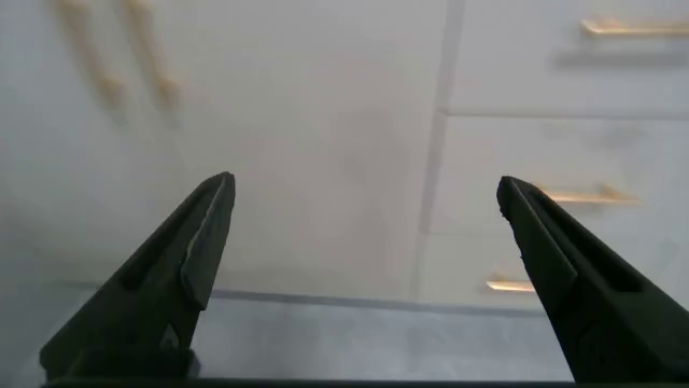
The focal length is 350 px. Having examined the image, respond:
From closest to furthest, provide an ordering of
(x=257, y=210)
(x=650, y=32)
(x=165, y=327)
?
(x=165, y=327) < (x=650, y=32) < (x=257, y=210)

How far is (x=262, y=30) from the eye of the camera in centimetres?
41.4

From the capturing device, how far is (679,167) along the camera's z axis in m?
0.536

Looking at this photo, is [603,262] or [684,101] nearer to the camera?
[603,262]

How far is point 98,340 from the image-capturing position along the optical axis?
6.3cm

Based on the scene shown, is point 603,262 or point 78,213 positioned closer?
point 603,262

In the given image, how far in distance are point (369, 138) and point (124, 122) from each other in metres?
0.362

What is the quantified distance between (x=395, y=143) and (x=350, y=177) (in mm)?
97

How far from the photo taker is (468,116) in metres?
0.487

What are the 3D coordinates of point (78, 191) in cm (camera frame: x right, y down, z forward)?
(-47.1, -0.1, 61.3)

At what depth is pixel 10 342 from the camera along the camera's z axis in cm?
74.3

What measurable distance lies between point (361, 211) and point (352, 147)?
0.477 ft

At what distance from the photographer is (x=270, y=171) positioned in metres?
0.574

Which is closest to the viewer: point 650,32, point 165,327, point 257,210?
point 165,327

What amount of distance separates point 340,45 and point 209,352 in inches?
25.91

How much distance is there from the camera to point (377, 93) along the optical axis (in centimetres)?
47.0

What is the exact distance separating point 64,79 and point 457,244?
691 mm

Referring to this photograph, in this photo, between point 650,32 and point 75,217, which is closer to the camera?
point 650,32

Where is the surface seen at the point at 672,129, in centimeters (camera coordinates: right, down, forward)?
(46.1, -8.7, 48.8)

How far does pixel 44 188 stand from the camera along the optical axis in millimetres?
613

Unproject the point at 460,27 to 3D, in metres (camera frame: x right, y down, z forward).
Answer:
(0.133, -0.189, 0.401)

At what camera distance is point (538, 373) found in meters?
0.677

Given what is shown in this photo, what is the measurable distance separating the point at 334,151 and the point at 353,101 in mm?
93
